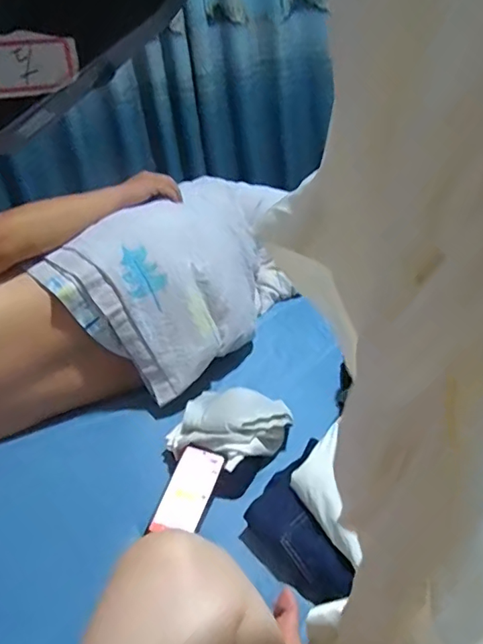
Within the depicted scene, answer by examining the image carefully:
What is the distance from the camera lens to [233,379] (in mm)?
1054

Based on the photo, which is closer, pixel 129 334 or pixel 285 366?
pixel 129 334

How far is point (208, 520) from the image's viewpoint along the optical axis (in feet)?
2.588

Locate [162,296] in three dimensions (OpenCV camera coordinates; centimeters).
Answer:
(-14.3, -4.5, 90.7)

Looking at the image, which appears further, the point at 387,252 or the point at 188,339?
the point at 188,339

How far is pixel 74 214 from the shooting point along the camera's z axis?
3.104ft

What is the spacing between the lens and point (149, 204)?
3.296ft

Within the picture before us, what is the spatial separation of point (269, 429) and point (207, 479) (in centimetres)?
12.7

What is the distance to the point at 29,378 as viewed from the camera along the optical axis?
891 millimetres

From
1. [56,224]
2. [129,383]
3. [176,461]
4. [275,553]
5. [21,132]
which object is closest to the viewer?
[21,132]

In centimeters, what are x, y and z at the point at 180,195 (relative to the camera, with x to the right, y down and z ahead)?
(-12.6, -26.2, 104.6)

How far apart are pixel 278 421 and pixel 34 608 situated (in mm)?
480

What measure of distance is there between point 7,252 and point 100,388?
0.311 m

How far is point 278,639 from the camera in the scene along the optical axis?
1.519 ft

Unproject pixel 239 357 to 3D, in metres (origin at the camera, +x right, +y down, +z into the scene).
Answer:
(-0.005, 0.076, 1.097)

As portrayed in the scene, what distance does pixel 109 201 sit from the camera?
0.980 meters

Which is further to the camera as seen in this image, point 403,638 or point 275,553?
point 275,553

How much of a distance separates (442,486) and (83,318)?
73.1 centimetres

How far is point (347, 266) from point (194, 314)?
687mm

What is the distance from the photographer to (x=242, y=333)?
1.023 m

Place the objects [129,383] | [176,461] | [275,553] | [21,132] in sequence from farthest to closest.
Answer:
[129,383], [176,461], [275,553], [21,132]

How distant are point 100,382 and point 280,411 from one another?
1.242ft

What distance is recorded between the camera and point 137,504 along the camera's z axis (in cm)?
90.5
